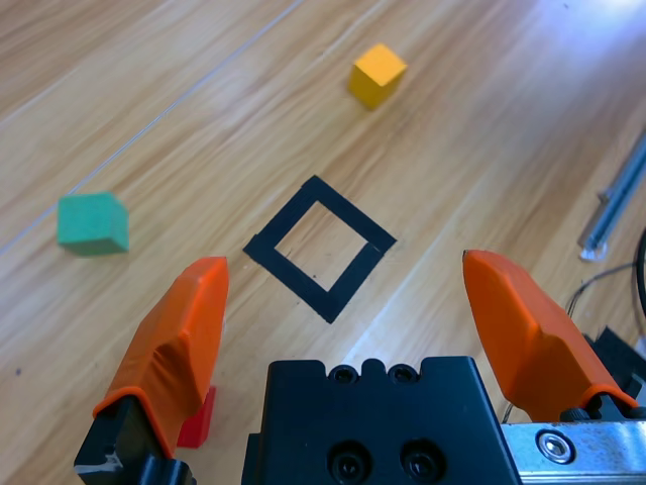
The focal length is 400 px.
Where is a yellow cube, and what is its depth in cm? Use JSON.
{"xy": [378, 71], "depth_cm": 38.4}
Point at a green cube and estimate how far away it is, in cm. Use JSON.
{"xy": [93, 219], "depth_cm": 31.1}
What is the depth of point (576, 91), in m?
0.454
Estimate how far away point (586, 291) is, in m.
0.379
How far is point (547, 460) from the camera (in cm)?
6.6
